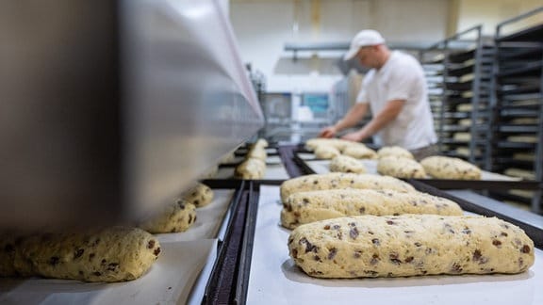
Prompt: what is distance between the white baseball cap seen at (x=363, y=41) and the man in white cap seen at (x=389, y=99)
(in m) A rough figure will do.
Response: I get 0.4 meters.

